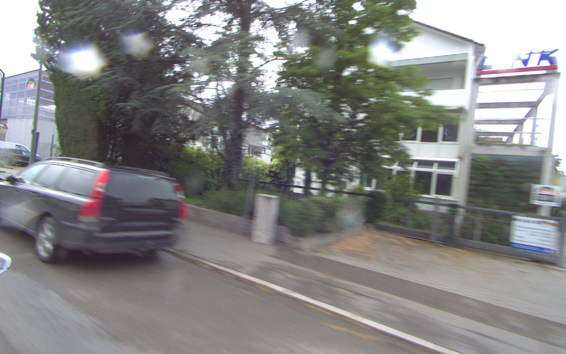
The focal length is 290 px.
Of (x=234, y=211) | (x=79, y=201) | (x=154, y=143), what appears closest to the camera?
(x=79, y=201)

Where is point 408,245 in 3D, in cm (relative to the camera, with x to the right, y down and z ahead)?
(397, 186, 930)

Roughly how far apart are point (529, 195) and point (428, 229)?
3.58 metres

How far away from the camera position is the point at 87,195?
3.89 m

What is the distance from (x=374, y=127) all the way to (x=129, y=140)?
9477 millimetres

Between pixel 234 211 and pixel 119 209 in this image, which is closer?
pixel 119 209

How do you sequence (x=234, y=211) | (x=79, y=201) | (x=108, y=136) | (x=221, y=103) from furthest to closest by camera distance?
1. (x=108, y=136)
2. (x=234, y=211)
3. (x=221, y=103)
4. (x=79, y=201)

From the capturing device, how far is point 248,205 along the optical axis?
7.24 metres

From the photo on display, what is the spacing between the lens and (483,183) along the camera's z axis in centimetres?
1130

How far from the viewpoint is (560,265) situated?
8.58 metres

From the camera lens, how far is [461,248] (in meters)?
10.1

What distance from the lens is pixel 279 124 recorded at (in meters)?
6.15

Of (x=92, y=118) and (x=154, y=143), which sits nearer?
(x=92, y=118)

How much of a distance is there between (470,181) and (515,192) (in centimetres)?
146

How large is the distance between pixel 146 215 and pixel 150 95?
4909 mm

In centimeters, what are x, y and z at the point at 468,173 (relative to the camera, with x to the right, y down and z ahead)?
(740, -44, 1166)

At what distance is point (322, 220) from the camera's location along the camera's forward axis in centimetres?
725

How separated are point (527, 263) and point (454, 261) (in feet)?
10.0

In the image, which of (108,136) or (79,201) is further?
(108,136)

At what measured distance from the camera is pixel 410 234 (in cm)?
1089

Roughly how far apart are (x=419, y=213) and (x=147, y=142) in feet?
38.9

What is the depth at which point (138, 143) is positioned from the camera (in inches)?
485

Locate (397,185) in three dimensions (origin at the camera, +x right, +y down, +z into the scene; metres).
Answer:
(5.58, 0.04, 14.34)
